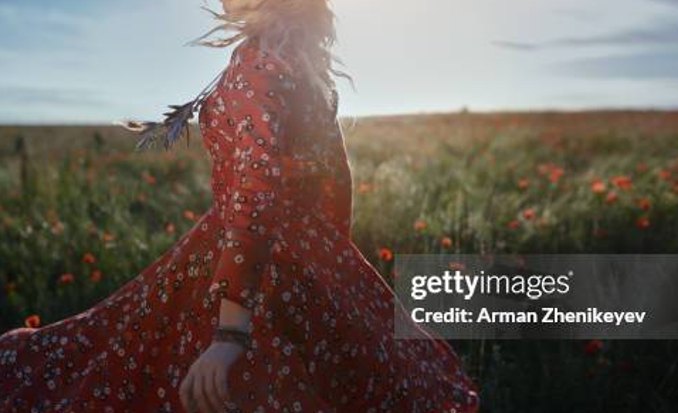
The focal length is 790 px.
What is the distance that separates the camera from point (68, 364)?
7.40 ft

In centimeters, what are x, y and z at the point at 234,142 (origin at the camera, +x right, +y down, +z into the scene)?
(-25, -15, 186)

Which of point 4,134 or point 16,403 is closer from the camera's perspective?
point 16,403

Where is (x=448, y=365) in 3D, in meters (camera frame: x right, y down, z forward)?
(0.36, 0.51, 2.58)

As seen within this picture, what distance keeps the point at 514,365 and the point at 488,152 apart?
160 inches

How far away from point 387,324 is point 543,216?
253cm

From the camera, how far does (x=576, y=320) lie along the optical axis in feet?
12.0

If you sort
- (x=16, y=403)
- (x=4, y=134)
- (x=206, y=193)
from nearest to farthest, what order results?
(x=16, y=403), (x=206, y=193), (x=4, y=134)

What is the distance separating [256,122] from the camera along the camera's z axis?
1786mm

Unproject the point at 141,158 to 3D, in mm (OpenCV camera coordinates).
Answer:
(-2054, -501, 8164)

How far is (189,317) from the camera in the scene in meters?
2.05

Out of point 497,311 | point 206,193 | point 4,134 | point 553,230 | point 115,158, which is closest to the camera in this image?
point 497,311

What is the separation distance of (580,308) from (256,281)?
239 cm

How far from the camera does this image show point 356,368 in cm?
210

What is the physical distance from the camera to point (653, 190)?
5.14 m

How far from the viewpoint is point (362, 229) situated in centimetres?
438

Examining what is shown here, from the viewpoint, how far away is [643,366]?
3.34 meters

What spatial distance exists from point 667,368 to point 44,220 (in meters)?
3.62

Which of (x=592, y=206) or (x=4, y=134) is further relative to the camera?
(x=4, y=134)

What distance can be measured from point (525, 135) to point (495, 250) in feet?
16.4

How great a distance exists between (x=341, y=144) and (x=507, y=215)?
9.08ft

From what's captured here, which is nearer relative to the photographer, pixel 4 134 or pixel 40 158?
pixel 40 158

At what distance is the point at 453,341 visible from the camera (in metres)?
3.57
